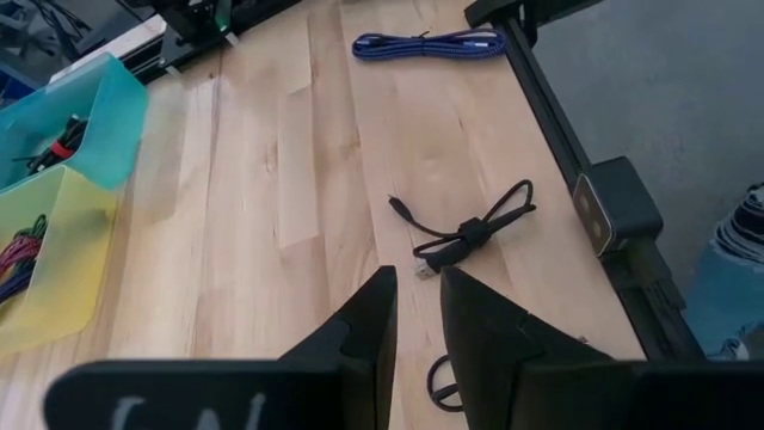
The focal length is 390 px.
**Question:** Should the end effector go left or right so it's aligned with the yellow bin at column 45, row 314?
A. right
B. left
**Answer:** B.

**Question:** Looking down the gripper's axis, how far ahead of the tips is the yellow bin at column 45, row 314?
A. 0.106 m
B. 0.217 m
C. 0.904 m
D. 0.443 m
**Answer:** B.

